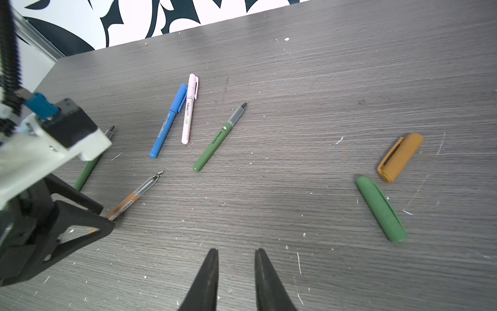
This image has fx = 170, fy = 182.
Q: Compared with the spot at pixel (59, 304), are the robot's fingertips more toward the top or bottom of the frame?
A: top
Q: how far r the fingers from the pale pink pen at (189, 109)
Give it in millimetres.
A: 249 millimeters
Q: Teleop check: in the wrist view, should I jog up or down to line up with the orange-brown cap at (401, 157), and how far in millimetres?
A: up: 9 millimeters
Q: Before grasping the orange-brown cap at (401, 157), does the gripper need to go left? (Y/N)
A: N
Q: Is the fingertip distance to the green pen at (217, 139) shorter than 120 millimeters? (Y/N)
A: N
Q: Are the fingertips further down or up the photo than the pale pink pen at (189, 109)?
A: down
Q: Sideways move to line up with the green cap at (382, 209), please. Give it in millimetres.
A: right: 131 millimeters
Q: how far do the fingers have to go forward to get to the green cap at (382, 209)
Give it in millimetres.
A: 62 millimeters
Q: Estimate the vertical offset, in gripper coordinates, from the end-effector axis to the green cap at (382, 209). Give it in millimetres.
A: down: 24 millimeters
